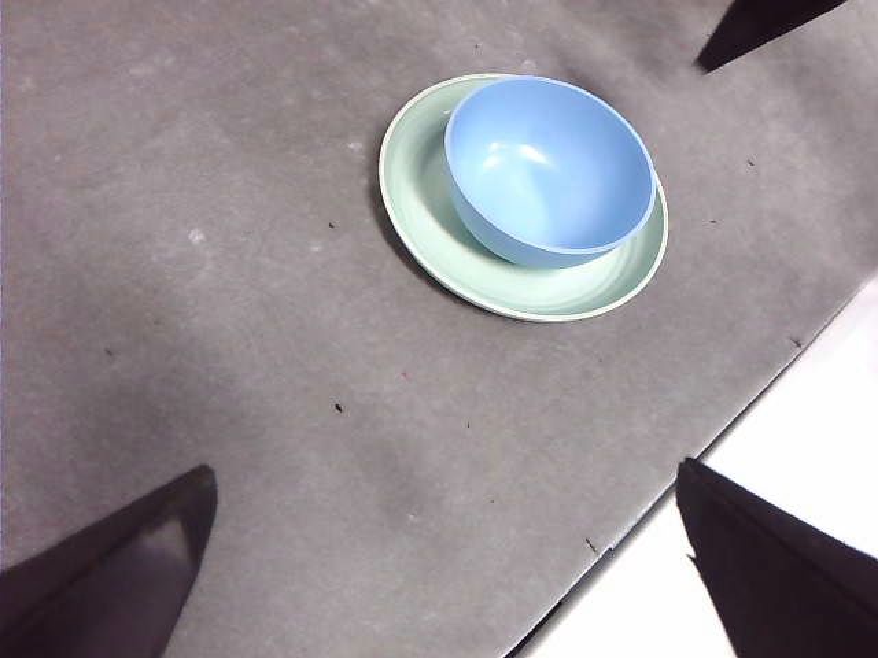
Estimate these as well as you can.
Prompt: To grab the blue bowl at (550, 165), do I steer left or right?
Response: right

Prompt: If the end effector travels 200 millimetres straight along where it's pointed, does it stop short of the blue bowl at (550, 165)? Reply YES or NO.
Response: YES

